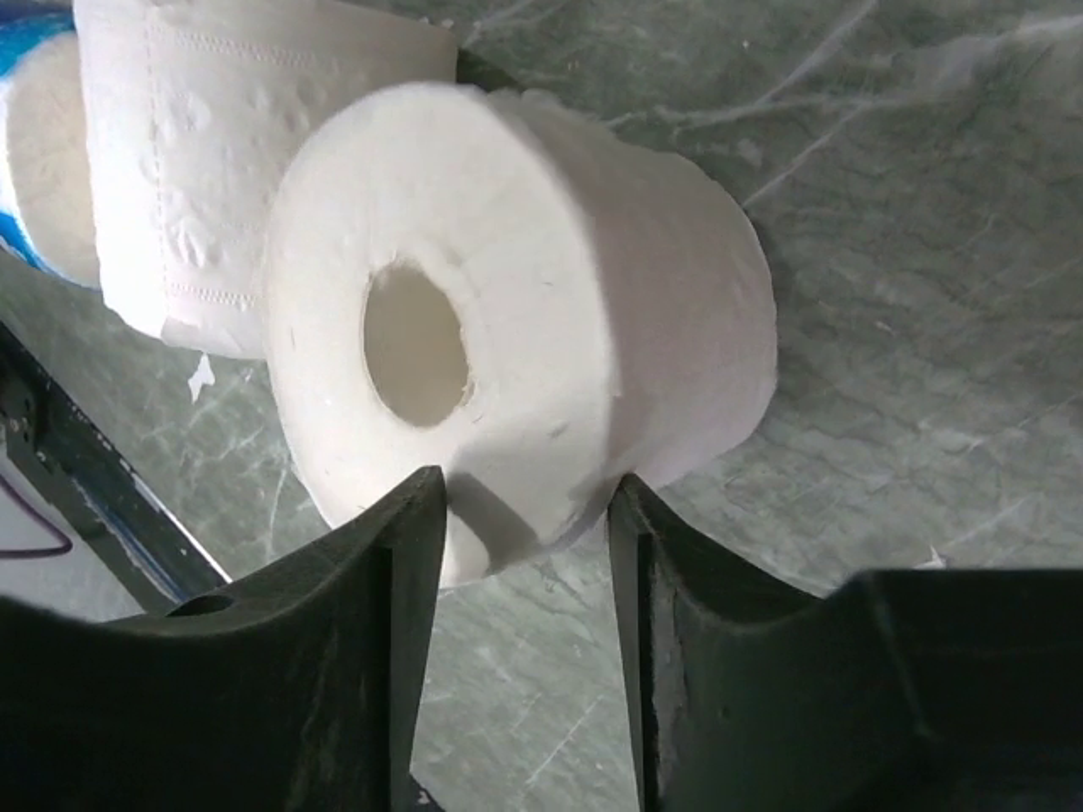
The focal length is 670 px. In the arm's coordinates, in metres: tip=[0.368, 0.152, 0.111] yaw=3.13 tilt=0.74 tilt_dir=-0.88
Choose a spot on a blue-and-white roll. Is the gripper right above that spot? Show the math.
Blue-and-white roll: at (46, 210)
Where the gripper would land: (540, 476)
Gap right in the picture ≈ -0.201 m
Gap up in the picture ≈ 0.052 m
Picture right, in the arm's axes = (cos(yaw), sin(yaw)) = (cos(3.13), sin(3.13)) = (-1.000, 0.012)
Picture up, in the arm's axes = (-sin(yaw), cos(yaw)) = (-0.012, -1.000)
Move = gap right * picture right + gap up * picture up = -0.201 * (-1.000, 0.012) + 0.052 * (-0.012, -1.000) = (0.200, -0.054) m
New position = tip + move = (0.368, 0.152) + (0.200, -0.054) = (0.568, 0.098) m
Distance to move = sqrt(0.200^2 + (-0.054)^2) = 0.207 m
Lined up (within 0.02 m)? 0.207 >= 0.02, so no
